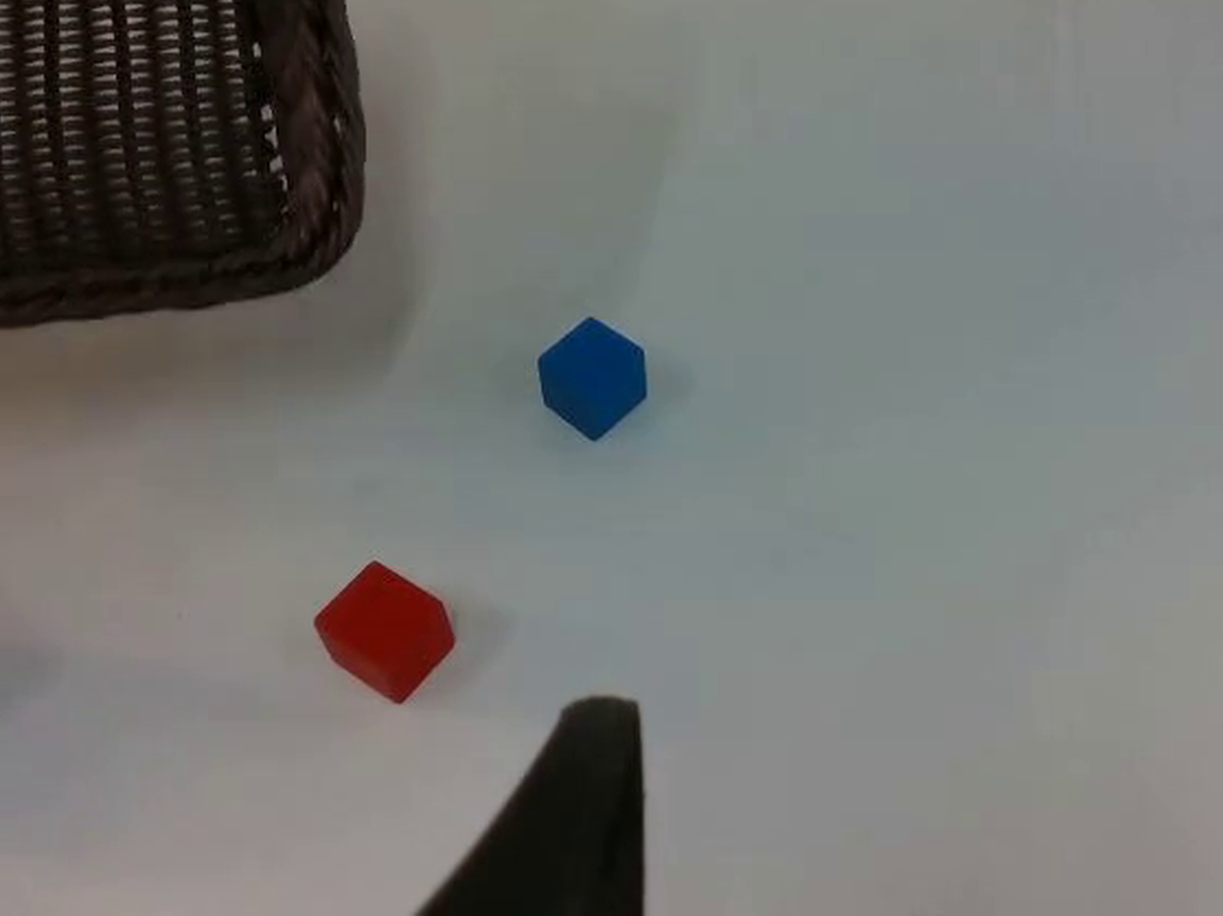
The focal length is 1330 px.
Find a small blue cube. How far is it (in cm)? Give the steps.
Location: (592, 375)
Edges: (556, 339), (631, 414)
Size in the image = sqrt((631 - 556)^2 + (414 - 339)^2) = 106 px
Physical size: about 4.0 cm
Depth = focal length * physical size / size in the image = 1330 * 4.0 / 106 = 50.2 cm
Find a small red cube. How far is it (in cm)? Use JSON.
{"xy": [386, 627], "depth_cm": 42.4}
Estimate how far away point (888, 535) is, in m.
0.475
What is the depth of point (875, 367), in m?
0.528
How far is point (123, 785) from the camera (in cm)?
42.3
